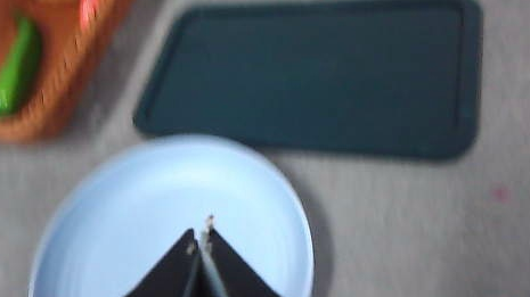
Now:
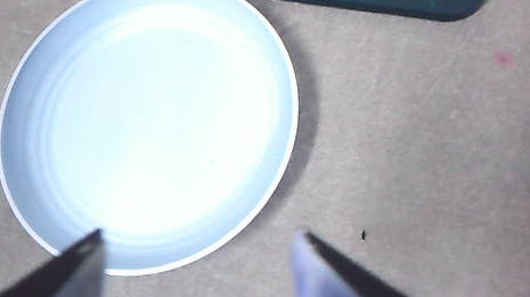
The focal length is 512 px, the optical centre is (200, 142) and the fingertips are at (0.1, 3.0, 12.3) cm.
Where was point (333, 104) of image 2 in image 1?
[346, 242]
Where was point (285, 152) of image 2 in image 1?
[304, 288]
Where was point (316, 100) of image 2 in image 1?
[330, 239]
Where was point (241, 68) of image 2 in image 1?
[257, 215]
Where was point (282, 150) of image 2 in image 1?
[300, 287]
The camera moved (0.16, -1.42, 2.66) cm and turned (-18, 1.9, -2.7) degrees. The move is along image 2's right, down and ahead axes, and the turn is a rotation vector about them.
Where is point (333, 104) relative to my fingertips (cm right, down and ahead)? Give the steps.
Match in image 1: (346, 242)
Lens distortion: small
Without the rotation = (346, 242) rotated by (18, -1.9, 2.7) degrees = (325, 86)
Parallax in y = 86 - 104 = -18 px
Pixels from centre = 86 - 142 = -56 px
Depth = (focal length × move down - pixels from centre × move ahead) / parallax = (512 × (-1.42) - (-56) × 2.66) / (-18) = (-727.04 - (-148.96)) / (-18) = -578.08 / (-18) = 32.1 cm
Right of the camera = (x - centre x) × depth / focal length = (333 - 200) × 32.1 / 512 = 8.3 cm
Down from the camera = (y - centre y) × depth / focal length = (104 - 142) × 32.1 / 512 = -2.4 cm
From the fingertips = (right, down, depth) - fingertips = (8.3, -2.4, 32.1) - (0.1, 3.0, 12.3) = (8.2, -5.4, 19.8) cm
Would the fingertips close on that exact spot? no
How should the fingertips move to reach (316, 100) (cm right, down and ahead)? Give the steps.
Match in image 1: (330, 239)
Lens distortion: small
Without the rotation = (330, 239) rotated by (18, -1.9, 2.7) degrees = (310, 82)
Parallax in y = 82 - 100 = -18 px
Pixels from centre = 82 - 142 = -60 px
Depth = (focal length × move down - pixels from centre × move ahead) / parallax = (512 × (-1.42) - (-60) × 2.66) / (-18) = (-727.04 - (-159.6)) / (-18) = -567.44 / (-18) = 31.5 cm
Right of the camera = (x - centre x) × depth / focal length = (316 - 200) × 31.5 / 512 = 7.1 cm
Down from the camera = (y - centre y) × depth / focal length = (100 - 142) × 31.5 / 512 = -2.6 cm
From the fingertips = (right, down, depth) - fingertips = (7.1, -2.6, 31.5) - (0.1, 3.0, 12.3) = (7.0, -5.6, 19.2) cm
Would the fingertips close on that exact spot? no
